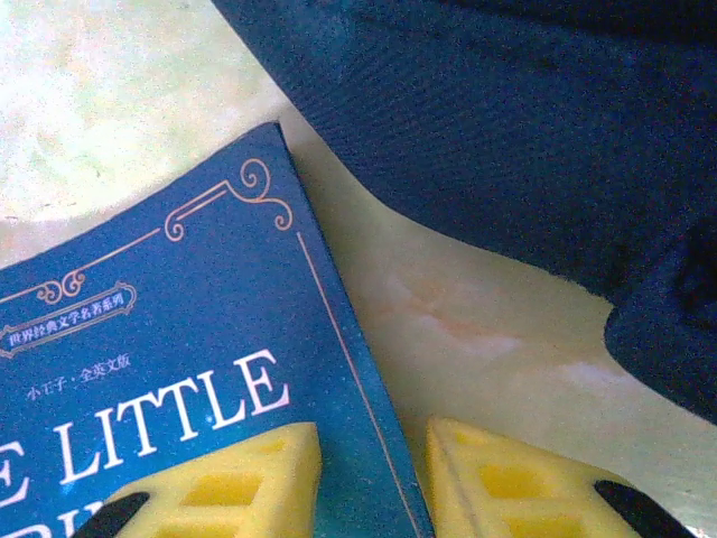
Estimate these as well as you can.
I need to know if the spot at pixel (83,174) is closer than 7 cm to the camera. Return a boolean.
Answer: false
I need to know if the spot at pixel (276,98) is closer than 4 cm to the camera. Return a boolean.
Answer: false
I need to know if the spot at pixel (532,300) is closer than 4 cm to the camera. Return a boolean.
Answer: false
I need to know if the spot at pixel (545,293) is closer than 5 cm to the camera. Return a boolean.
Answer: false
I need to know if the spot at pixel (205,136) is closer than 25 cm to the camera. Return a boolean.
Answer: true
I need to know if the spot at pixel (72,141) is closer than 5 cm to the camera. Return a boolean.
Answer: false
